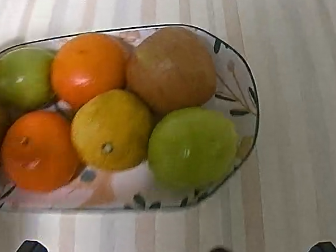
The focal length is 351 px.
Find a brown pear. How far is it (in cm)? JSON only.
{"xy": [172, 71], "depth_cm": 23.3}
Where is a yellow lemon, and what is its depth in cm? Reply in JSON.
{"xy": [112, 130], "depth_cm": 22.5}
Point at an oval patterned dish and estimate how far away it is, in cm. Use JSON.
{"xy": [239, 87], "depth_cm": 27.1}
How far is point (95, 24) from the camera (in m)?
0.337
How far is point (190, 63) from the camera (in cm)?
23.5
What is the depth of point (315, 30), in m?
0.308
